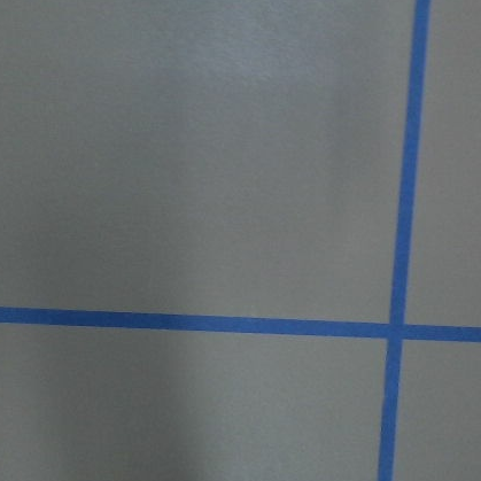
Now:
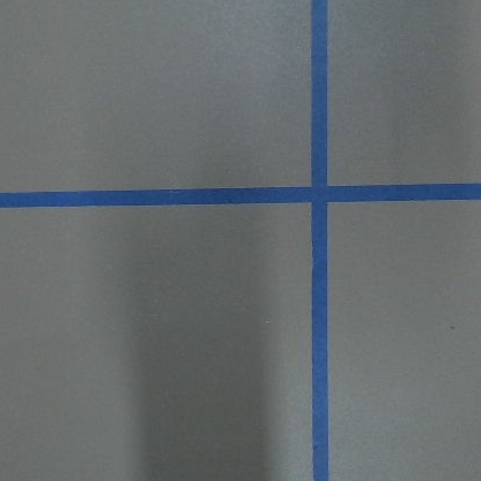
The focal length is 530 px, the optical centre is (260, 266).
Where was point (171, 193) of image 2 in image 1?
[247, 321]
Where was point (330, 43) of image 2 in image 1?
[414, 185]
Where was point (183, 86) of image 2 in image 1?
[266, 213]
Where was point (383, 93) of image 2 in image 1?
[461, 239]
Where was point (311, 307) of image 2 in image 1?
[381, 440]
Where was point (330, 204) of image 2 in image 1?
[404, 341]
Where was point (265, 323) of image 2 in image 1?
[335, 455]
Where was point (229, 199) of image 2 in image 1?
[306, 330]
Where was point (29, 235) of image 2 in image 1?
[88, 357]
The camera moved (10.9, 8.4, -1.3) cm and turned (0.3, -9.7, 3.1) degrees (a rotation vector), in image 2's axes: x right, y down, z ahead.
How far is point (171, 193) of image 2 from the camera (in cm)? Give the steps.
Same point in image 1: (247, 321)
Lens distortion: small
Corrected for the turn = (247, 321) rotated by (-0.3, 9.7, -3.1) degrees = (340, 323)
Shift in x = 340 - 171 = 169 px
Pixels from centre = 340 - 260 = 80 px
Depth = (focal length * move right - pixels from centre * move ahead) / shift = (530 * 10.9 - 80 * (-1.3)) / 169 = (5777 - (-104)) / 169 = 5881 / 169 = 34.8 cm
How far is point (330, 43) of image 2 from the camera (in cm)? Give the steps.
Same point in image 1: (414, 185)
Lens distortion: small
Corrected for the turn = (414, 185) rotated by (-0.3, 9.7, -3.1) degrees = (512, 171)
Shift in x = 512 - 330 = 182 px
Pixels from centre = 512 - 260 = 252 px
Depth = (focal length * move right - pixels from centre * move ahead) / shift = (530 * 10.9 - 252 * (-1.3)) / 182 = (5777 - (-327.6)) / 182 = 6104.6 / 182 = 33.5 cm
